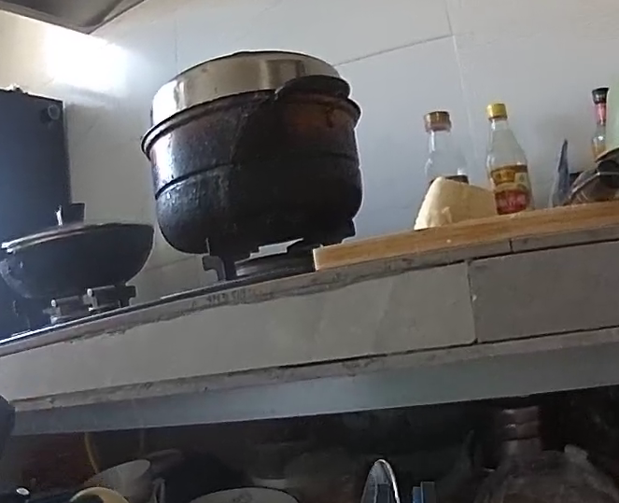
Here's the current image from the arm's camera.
Measured from the camera, the point at x=189, y=440 is one thousand one hundred eighty-two millimetres away.
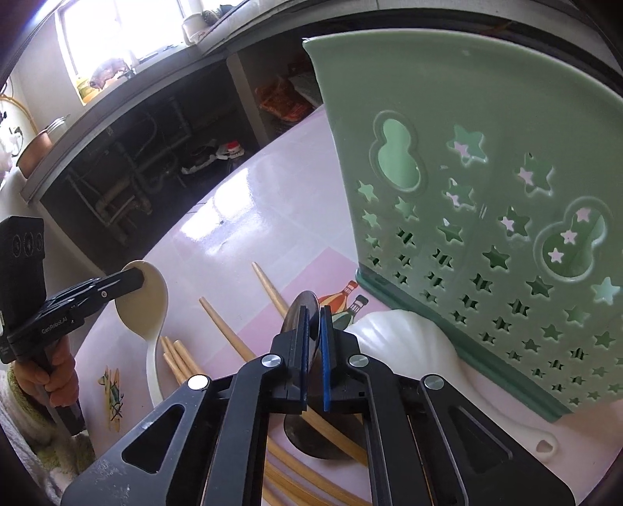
Measured from the camera, the point at x=245, y=382 is sixty-five millimetres away.
